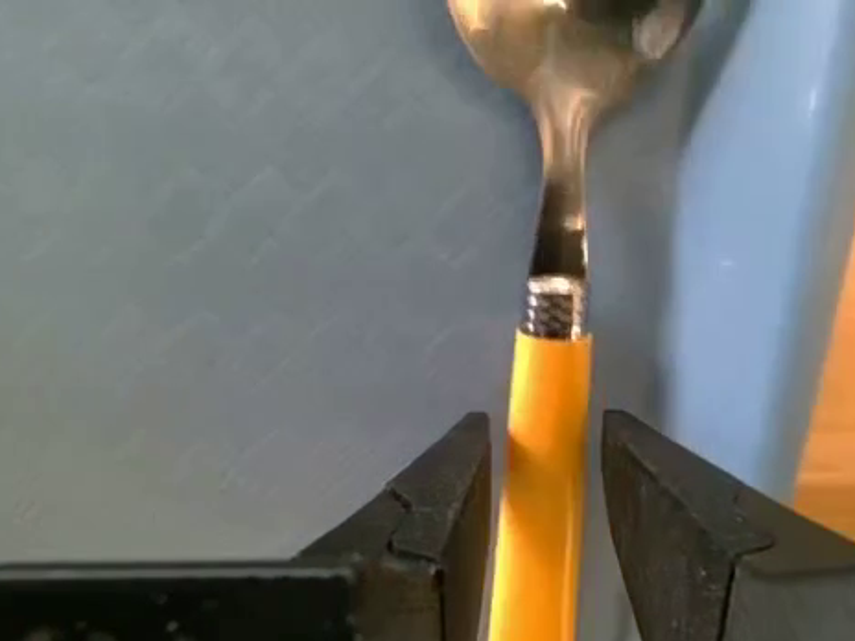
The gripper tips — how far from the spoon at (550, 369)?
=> 0.016 meters
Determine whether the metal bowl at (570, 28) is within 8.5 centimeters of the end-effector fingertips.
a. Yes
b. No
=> a
